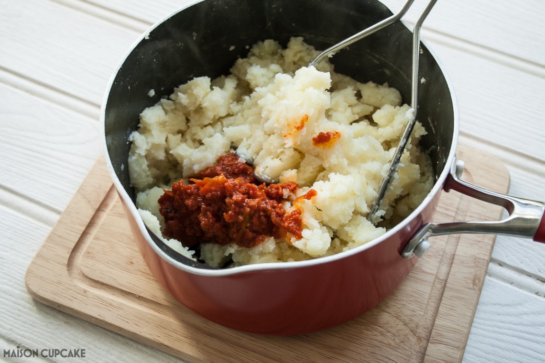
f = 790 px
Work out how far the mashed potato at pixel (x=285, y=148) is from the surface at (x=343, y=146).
3.2 cm

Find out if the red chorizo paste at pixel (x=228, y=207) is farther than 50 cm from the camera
No

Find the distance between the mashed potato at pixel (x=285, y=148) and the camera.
44.1 cm

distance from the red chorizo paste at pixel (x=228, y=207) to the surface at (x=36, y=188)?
15.1 cm

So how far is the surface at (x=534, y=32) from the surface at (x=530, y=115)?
7.5 cm

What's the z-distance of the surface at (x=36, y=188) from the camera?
50.3 cm

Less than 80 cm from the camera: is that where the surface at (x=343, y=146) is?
Yes

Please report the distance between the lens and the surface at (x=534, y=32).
56.1 cm

